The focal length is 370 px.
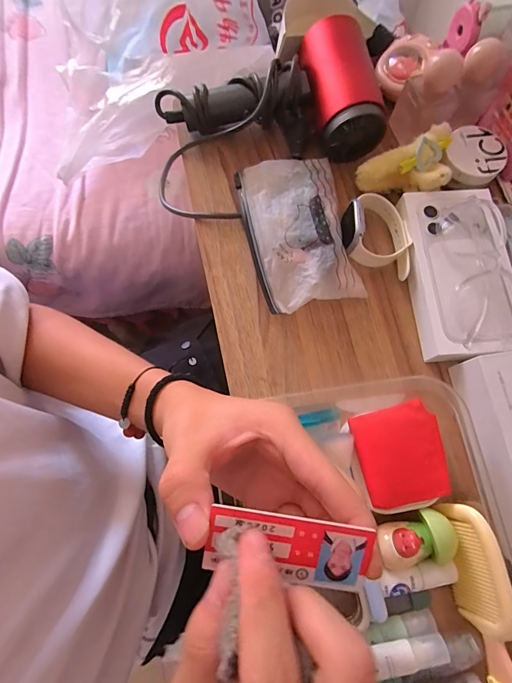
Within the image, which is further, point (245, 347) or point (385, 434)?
point (245, 347)

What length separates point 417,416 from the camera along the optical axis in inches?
11.74

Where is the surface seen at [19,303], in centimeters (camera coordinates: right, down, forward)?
(-20.5, -3.3, 31.8)

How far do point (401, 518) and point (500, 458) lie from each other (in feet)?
0.30

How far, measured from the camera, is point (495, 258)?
1.065ft

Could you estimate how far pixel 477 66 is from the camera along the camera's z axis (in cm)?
34.6

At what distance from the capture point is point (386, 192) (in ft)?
1.31

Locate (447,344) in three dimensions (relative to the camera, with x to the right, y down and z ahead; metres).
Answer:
(0.171, 0.003, 0.325)

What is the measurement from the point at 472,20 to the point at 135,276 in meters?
0.54

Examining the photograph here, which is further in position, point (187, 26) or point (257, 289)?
point (187, 26)

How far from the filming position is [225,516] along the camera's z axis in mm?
153

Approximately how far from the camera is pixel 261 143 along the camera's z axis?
422 mm

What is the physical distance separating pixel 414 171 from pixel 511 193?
12.9 cm

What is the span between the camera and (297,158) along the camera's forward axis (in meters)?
0.40

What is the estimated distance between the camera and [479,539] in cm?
27.1

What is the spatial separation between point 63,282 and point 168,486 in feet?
1.88

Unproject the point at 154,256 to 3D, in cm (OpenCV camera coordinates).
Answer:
(-16.8, -14.1, 60.5)

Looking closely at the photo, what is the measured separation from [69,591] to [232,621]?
0.17 m

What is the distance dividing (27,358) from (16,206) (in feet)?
1.32

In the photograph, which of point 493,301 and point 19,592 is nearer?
point 19,592

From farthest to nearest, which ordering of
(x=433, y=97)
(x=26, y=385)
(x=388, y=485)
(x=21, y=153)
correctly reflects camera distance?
(x=21, y=153)
(x=433, y=97)
(x=26, y=385)
(x=388, y=485)

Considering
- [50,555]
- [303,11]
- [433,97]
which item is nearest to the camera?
[50,555]

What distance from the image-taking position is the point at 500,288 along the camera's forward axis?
0.33 meters
